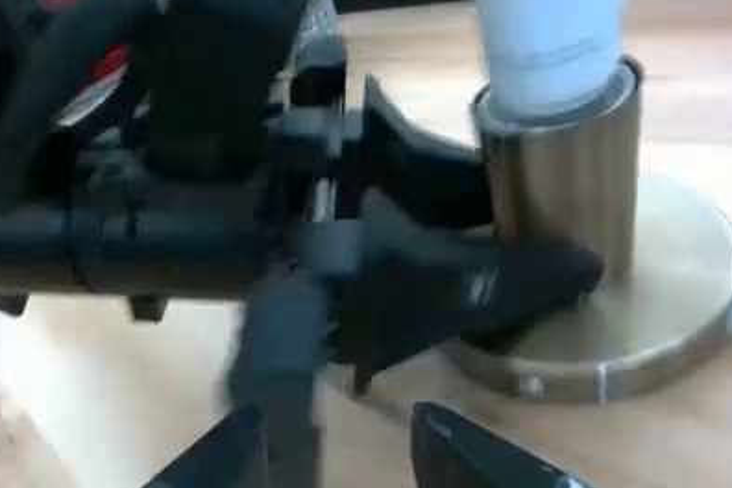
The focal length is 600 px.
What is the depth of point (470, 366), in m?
0.199
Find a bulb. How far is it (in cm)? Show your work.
Position in the image: (546, 52)
Edges: (485, 52), (622, 52)
Size in the image = 622 - 485 = 137 px
Physical size ~ 3.3 cm
Depth = focal length * physical size / size in the image = 600 * 3.3 / 137 = 14.5 cm
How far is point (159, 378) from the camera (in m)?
0.270
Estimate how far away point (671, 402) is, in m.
0.171
